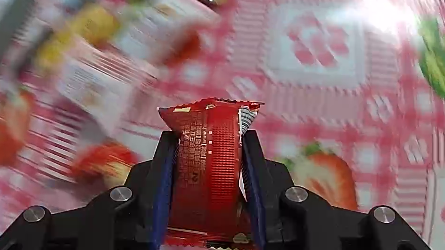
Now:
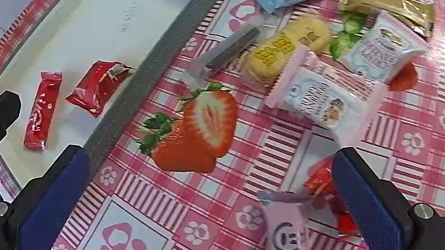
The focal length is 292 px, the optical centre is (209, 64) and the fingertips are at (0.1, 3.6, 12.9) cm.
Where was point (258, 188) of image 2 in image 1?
[49, 176]
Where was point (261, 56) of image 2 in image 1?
[49, 53]
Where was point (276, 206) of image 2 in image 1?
[58, 193]
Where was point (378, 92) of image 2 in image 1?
[140, 71]
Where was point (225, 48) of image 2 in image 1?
[29, 51]
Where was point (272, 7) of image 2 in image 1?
[65, 5]
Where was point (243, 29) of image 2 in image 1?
[43, 31]
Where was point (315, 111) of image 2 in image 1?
[77, 99]
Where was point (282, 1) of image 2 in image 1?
out of view
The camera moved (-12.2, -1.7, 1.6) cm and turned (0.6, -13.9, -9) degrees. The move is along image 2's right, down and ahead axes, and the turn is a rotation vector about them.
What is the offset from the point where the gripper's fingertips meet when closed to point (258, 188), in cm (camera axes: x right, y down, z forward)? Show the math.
Match in image 1: (49, 176)
Lens distortion: too large to triangulate
Depth by eye ≈ 19.4 cm
Right of the camera ≈ 3.5 cm
Down from the camera ≈ 8.9 cm
Offset = (right, down, depth) − fingertips = (3.5, 8.9, 19.4) − (0.1, 3.6, 12.9) = (3.4, 5.3, 6.5) cm
Would closing now pinch that exact spot? no
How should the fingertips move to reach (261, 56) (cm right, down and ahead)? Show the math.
Match in image 1: (49, 53)
Lens distortion: too large to triangulate
Depth by eye ≈ 23.7 cm
Right of the camera = (x − centre x) × depth ÷ focal length = (261 − 209) × 23.7 ÷ 292 = 4.2 cm
Down from the camera = (y − centre y) × depth ÷ focal length = (56 − 64) × 23.7 ÷ 292 = -0.6 cm
Offset = (right, down, depth) − fingertips = (4.2, -0.6, 23.7) − (0.1, 3.6, 12.9) = (4.1, -4.2, 10.8) cm
Would closing now pinch that exact spot? no
